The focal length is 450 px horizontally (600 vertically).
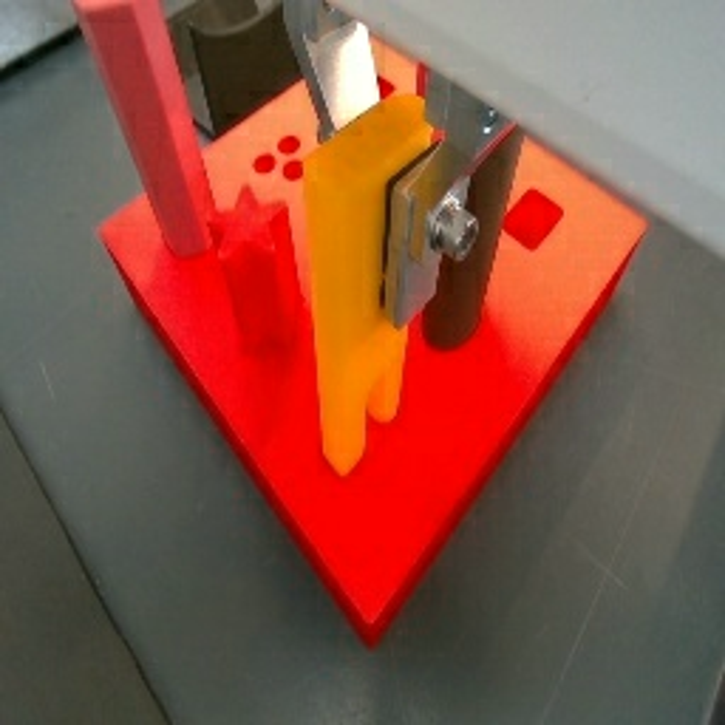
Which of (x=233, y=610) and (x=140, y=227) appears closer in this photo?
(x=233, y=610)

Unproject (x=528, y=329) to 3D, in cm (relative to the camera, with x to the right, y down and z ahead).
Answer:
(8.6, -1.3, 21.9)

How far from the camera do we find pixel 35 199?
350 mm

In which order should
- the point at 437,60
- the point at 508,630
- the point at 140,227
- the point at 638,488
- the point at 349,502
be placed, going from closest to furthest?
the point at 437,60
the point at 349,502
the point at 508,630
the point at 638,488
the point at 140,227

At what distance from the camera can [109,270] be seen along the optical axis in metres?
0.314

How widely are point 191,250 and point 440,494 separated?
0.165 m

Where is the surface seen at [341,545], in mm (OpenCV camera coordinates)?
(-5, 54, 177)

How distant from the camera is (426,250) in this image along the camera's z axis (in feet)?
0.371

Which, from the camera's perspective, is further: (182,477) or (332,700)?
(182,477)

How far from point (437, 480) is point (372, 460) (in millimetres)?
28

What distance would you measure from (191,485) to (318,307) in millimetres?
146

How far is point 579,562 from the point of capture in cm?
21.9

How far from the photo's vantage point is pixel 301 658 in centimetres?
20.5

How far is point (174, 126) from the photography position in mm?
202

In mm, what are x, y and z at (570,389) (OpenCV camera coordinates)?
(128, 11, 261)

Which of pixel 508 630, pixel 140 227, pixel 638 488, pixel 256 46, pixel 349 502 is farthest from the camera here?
pixel 256 46

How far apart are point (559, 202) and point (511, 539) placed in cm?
14.7

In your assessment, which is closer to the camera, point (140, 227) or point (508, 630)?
point (508, 630)

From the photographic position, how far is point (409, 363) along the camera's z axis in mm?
212

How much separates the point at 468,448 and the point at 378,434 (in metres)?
0.040

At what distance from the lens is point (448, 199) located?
0.351 ft

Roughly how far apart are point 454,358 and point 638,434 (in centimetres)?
12.1

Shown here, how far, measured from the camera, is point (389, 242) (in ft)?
0.403
